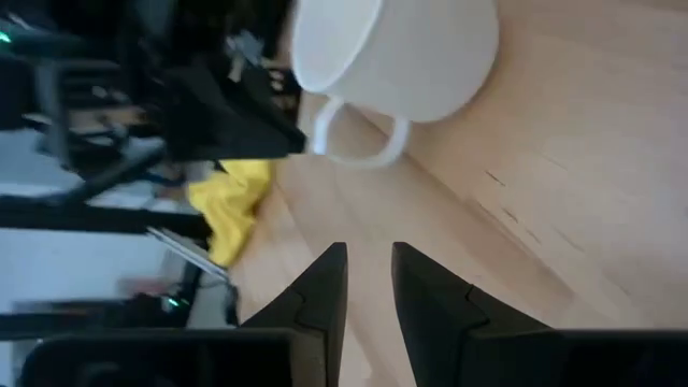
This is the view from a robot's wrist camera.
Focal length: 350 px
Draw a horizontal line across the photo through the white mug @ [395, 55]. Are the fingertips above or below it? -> Below.
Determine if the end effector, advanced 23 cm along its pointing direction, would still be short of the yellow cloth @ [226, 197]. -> Yes.
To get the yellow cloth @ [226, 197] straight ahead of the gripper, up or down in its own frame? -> Down.
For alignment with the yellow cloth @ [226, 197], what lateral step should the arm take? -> 15.9 cm left.
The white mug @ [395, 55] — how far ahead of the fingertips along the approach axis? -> ~8.4 cm.
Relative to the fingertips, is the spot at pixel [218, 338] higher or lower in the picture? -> Lower.
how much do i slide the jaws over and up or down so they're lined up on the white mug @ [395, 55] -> 1.5 cm right, then 6.0 cm up.
